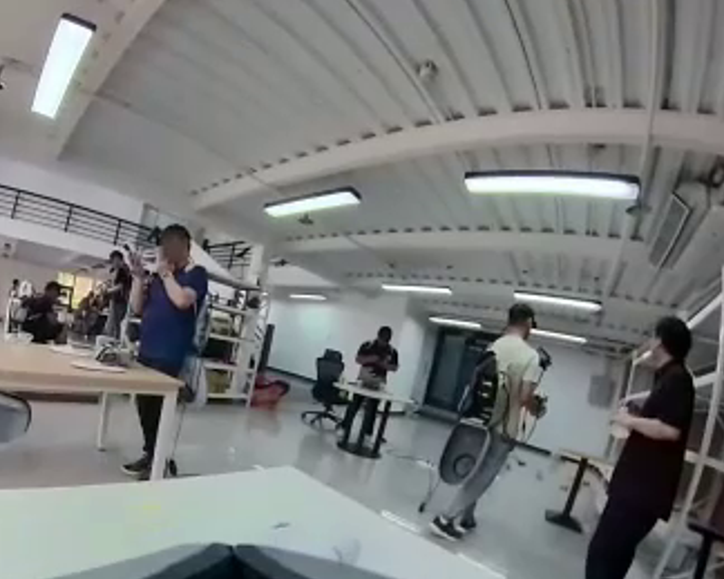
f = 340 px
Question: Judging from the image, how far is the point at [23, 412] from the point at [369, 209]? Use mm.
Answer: Close to 4450 mm.

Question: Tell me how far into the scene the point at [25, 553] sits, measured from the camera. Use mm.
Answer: 154 mm, roughly.

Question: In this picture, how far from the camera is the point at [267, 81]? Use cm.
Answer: Depth: 239.5 cm.

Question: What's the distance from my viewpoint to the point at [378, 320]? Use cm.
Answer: 571.9 cm, roughly.

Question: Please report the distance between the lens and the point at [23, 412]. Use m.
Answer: That's 0.110 m.

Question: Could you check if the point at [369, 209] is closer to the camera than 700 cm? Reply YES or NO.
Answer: YES.

